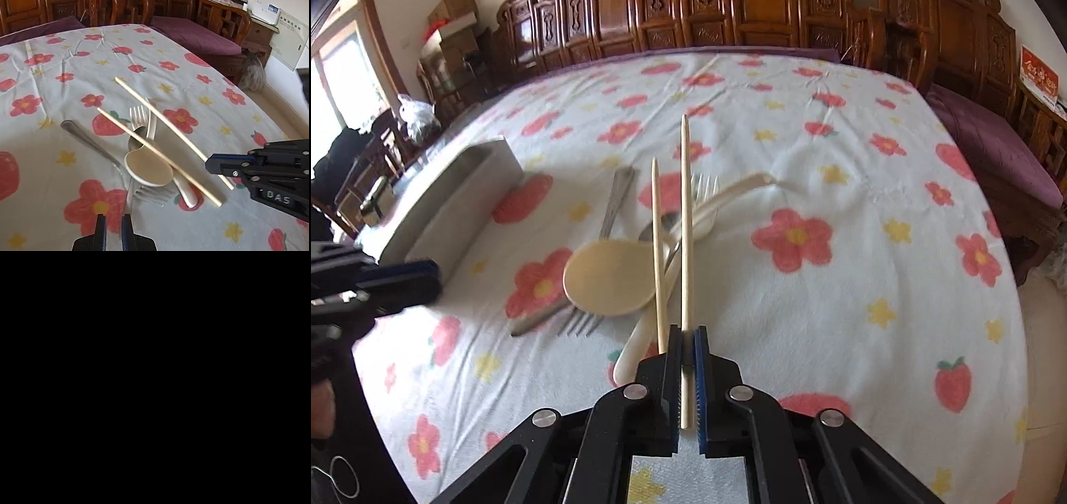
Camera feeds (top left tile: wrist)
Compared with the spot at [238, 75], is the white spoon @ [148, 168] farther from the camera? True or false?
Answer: False
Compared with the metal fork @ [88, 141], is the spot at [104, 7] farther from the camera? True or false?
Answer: True
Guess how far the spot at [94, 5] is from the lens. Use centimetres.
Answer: 84.6 centimetres
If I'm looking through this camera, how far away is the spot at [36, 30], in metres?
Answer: 0.883 metres
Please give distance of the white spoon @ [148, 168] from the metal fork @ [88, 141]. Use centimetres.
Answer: 8.9 centimetres
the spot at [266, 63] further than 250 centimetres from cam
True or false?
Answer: False
